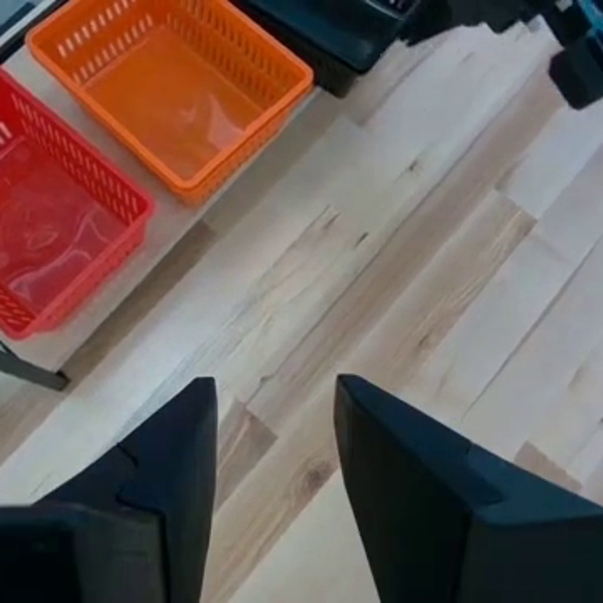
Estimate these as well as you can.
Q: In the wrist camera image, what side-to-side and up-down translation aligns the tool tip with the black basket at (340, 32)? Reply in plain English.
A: Shift it 6.7 cm to the right and 10.5 cm up.
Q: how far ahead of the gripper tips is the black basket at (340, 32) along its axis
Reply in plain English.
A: Something like 30.8 cm.
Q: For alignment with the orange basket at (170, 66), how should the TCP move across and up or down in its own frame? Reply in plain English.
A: The sideways and vertical offset from the gripper's axis to the orange basket at (170, 66) is 5.2 cm to the left and 8.7 cm up.
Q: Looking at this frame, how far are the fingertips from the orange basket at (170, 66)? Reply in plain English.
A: The gap is 36.1 cm.
